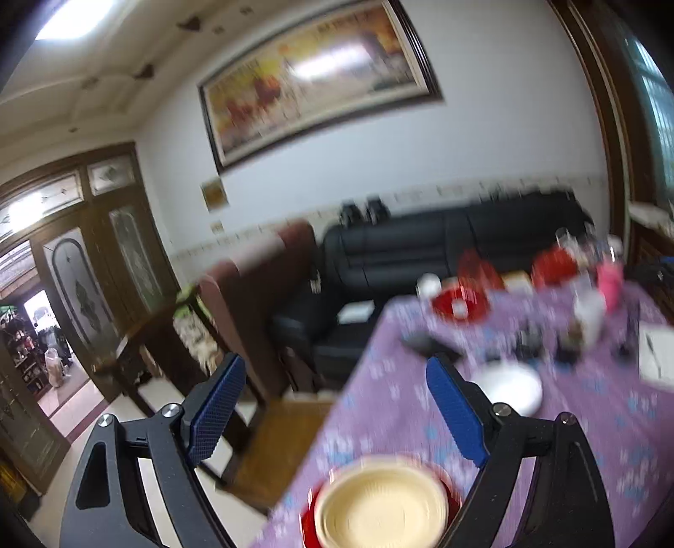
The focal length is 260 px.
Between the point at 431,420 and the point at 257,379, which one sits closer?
the point at 431,420

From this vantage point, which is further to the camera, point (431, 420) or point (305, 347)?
point (305, 347)

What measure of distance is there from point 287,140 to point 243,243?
3.422 feet

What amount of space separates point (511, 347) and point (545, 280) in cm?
79.0

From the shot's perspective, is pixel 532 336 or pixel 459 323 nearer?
pixel 532 336

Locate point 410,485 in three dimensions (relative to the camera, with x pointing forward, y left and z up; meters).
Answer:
(0.241, -0.092, -0.250)

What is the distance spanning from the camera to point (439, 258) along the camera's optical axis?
55.97 inches

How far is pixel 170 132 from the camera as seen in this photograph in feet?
6.652

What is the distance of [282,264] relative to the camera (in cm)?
156.8

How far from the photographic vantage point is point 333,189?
5.838 feet

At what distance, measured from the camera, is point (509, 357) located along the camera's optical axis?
446 mm

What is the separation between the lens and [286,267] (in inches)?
63.44

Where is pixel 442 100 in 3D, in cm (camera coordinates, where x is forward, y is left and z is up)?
(123.5, -67.5, 116.0)

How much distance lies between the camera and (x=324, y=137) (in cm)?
162.3

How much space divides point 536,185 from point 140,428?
6.396ft

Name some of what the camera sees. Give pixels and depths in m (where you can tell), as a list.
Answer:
- red plate (309, 521)
- cream plate (381, 509)
- wooden chair (277, 447): 0.696 m
- purple tablecloth (400, 413): 0.418 m
- white bowl (511, 387): 0.363 m

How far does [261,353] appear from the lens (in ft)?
4.617

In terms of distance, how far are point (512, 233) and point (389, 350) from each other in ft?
3.866
